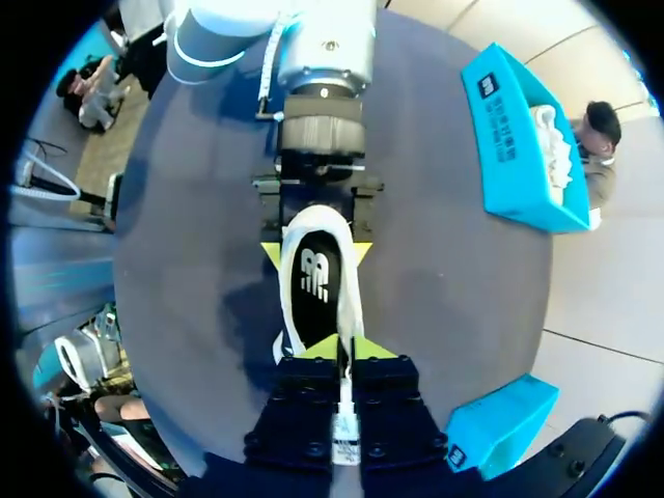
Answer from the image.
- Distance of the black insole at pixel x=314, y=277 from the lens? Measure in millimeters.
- roughly 238 millimeters
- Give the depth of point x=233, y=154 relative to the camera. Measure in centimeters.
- roughly 24.9 centimeters
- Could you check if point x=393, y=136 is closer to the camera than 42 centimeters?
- yep
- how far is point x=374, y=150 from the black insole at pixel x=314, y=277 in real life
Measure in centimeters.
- roughly 19.7 centimeters
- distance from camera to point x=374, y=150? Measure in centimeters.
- roughly 28.9 centimeters
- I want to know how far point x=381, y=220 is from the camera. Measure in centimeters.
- roughly 29.3 centimeters
